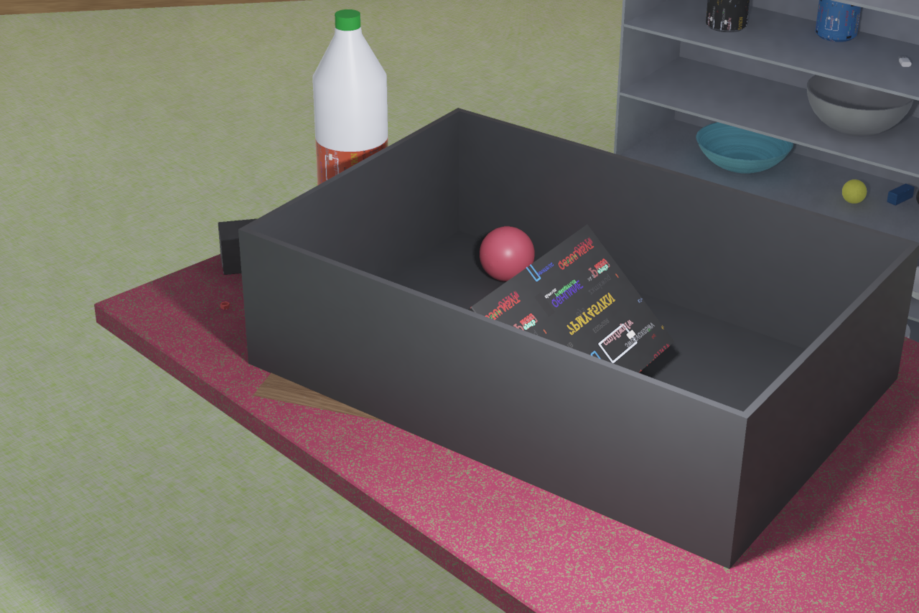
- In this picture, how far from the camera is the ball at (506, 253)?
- 1.89 metres
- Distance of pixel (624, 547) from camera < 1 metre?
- no
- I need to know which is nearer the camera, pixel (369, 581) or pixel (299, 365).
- pixel (299, 365)
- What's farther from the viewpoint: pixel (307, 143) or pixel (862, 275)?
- pixel (307, 143)
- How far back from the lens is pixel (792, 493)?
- 1.56 metres
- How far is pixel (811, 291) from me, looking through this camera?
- 1.76 metres
